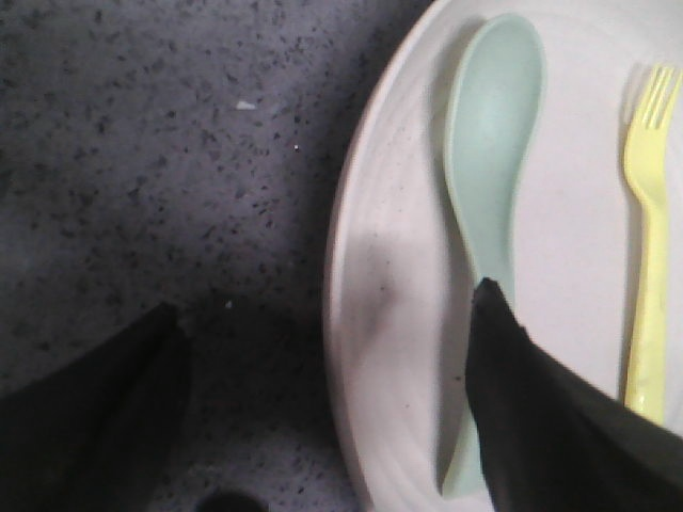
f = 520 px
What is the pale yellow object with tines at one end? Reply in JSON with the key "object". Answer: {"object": "fork"}
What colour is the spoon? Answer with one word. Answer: Green
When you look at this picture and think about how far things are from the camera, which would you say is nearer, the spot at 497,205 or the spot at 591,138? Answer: spot at 497,205
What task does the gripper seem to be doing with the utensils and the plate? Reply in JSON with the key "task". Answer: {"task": "picking up or placing a spoon on a plate"}
